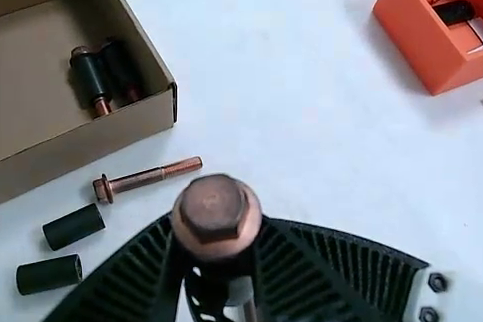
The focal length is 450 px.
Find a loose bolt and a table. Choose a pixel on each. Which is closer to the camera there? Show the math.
Loose bolt: at (149, 177), depth ≈ 30.9 cm
Table: at (298, 115), depth ≈ 35.5 cm
Compare the depths: 30.9 < 35.5
Closer to the camera: loose bolt
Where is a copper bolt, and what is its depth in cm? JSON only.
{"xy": [216, 213], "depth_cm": 11.2}
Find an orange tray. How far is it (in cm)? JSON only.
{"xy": [418, 35], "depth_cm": 37.1}
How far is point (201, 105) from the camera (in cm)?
34.9
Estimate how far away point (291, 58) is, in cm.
37.9
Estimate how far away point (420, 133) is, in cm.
36.1
